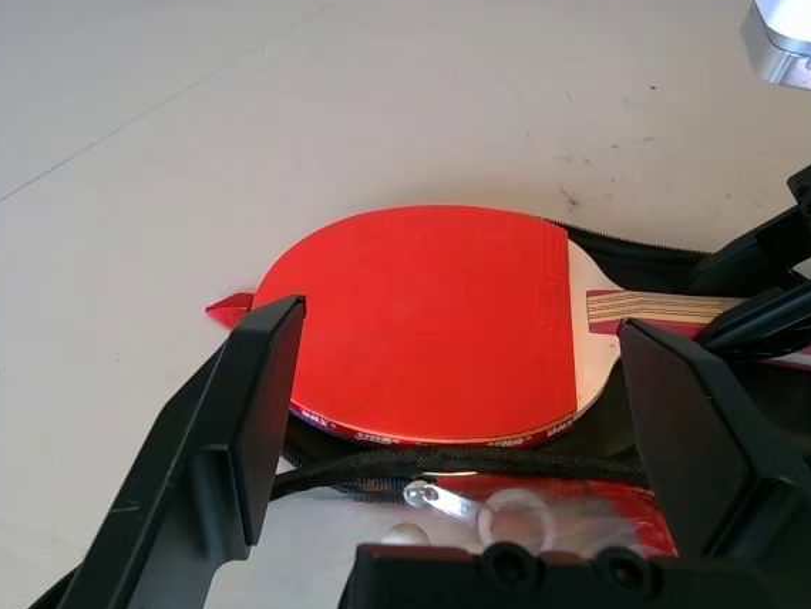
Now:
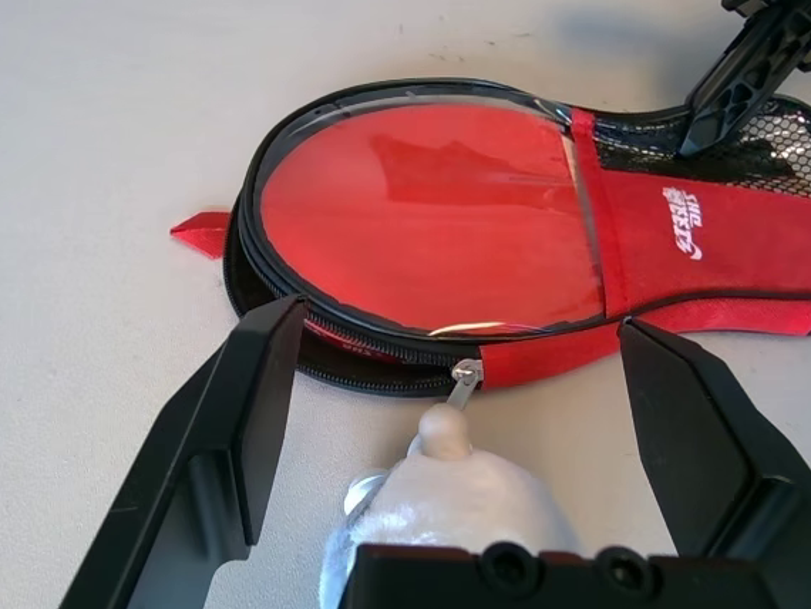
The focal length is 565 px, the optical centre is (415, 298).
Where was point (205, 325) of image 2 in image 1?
hidden
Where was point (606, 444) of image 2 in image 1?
hidden
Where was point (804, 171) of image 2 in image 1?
out of view
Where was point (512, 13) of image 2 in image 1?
[561, 118]
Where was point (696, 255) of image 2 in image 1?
hidden
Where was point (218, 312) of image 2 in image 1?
hidden
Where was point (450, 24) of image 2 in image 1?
[496, 130]
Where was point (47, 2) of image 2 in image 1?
[156, 117]
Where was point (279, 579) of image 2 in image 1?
out of view
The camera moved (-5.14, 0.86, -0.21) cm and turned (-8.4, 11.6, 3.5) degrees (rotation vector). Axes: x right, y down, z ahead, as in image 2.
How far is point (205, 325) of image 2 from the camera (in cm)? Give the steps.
Match in image 1: hidden, so can't triangulate
Depth by eye ≈ 22.0 cm
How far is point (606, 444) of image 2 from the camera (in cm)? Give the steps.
Match in image 1: hidden, so can't triangulate
Depth by eye ≈ 20.2 cm
